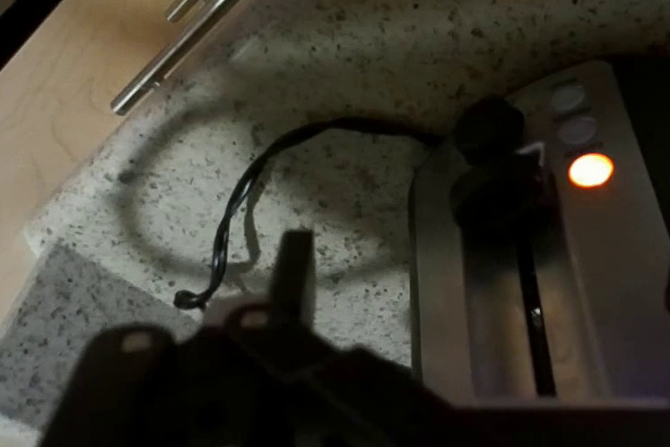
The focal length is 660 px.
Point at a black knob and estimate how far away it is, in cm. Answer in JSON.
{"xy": [491, 124], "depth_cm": 25.7}
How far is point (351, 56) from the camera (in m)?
0.292
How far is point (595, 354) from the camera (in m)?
0.182
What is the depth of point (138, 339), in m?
0.106
